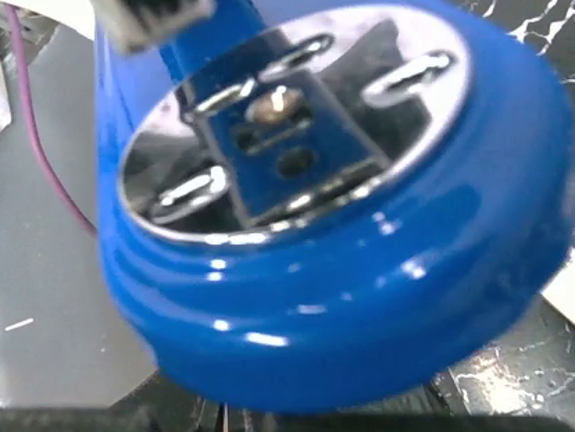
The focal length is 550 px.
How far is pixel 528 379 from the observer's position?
328 mm

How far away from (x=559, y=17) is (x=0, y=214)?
645 millimetres

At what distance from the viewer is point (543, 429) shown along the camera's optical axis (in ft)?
0.11

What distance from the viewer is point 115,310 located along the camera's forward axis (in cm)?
52.8

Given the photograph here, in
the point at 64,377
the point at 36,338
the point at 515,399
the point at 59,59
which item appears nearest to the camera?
the point at 515,399

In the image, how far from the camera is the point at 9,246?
2.161 ft

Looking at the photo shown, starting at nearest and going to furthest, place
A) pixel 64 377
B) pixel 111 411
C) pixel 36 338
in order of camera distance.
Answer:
pixel 111 411
pixel 64 377
pixel 36 338

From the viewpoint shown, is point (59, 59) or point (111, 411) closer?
point (111, 411)

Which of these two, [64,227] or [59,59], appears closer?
[64,227]

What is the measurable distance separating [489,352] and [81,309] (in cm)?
40.6

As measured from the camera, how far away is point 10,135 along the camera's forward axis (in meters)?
0.71

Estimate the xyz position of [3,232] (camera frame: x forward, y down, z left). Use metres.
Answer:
(0.673, 0.021, 0.369)

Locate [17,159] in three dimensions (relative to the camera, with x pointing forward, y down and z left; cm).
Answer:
(68.7, -7.5, 35.5)

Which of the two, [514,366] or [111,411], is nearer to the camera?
[111,411]

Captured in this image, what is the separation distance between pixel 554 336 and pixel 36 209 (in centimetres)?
56.4

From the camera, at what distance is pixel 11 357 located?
0.61m

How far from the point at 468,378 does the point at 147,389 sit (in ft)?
0.99

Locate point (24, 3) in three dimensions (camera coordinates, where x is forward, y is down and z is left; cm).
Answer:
(36.6, -14.8, 18.2)

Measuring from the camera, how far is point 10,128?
71.0 cm

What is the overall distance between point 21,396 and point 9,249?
0.19 meters

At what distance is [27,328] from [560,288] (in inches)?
21.62

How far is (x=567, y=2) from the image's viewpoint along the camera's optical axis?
363 mm

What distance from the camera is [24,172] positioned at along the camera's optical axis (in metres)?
0.67
